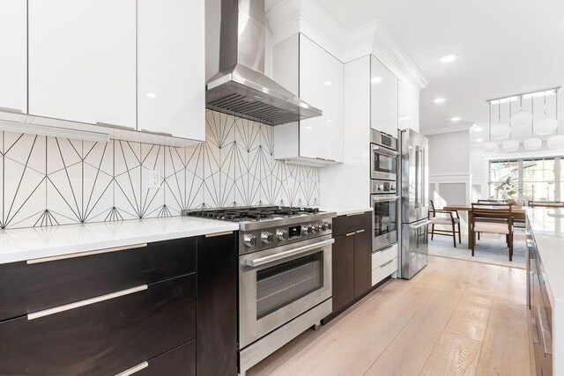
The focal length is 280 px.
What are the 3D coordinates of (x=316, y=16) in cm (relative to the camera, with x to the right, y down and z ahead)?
(32, -156, 251)

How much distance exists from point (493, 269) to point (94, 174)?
4.56m

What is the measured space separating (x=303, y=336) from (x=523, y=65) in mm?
4242

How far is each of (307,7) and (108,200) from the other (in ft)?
7.15

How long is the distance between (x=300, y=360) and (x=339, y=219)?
105 centimetres

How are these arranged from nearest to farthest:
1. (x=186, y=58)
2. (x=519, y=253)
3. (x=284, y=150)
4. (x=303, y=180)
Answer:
(x=186, y=58) → (x=284, y=150) → (x=303, y=180) → (x=519, y=253)

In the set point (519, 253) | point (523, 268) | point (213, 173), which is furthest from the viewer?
point (519, 253)

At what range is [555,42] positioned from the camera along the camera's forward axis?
9.81 ft

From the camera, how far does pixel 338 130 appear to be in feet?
9.67

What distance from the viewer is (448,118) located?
20.1 feet

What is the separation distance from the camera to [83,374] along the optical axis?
39.1 inches

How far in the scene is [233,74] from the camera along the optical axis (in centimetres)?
162

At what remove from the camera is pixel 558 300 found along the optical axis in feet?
1.86

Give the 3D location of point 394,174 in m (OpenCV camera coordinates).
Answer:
(1.34, -0.16, 3.30)

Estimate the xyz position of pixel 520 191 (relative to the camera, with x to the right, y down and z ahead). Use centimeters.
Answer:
(765, 11, 889)

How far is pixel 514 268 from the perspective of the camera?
12.1 feet

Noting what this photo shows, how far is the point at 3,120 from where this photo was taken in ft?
3.84

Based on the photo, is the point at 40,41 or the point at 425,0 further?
the point at 425,0

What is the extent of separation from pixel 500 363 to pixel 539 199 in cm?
960

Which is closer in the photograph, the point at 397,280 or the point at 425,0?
the point at 425,0

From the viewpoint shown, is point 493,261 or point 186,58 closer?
point 186,58

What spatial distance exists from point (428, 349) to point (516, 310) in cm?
124

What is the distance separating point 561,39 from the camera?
2.92 metres
